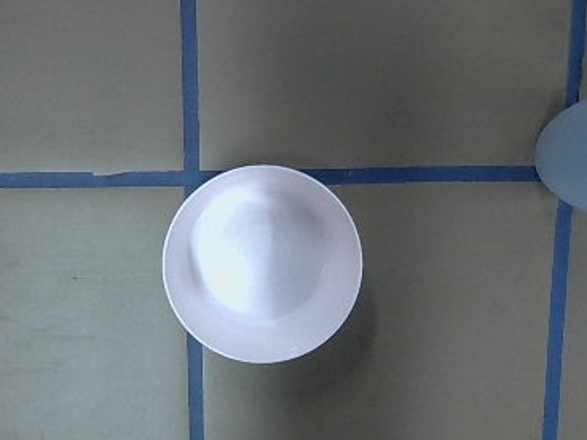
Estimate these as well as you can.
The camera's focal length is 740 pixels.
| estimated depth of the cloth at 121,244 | no cloth in this image |
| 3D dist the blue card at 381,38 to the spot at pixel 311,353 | can't see any blue card |
